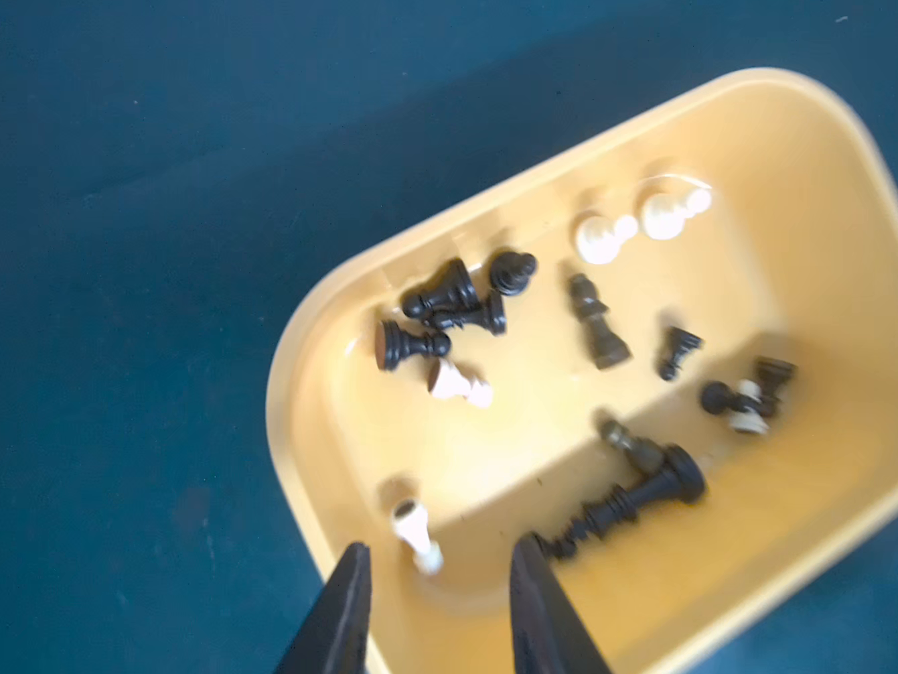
**Question:** Someone behind the camera has a finger on the toppled cream-white pawn at (447, 384). Should I tell them to slide it right or left to reach the small cream-white plastic pawn at (599, 233)?
**Answer:** right

**Question:** From the wrist camera's view, which side of the small cream-white plastic pawn at (599, 233) faces away from the gripper: right or left?
**Answer:** right

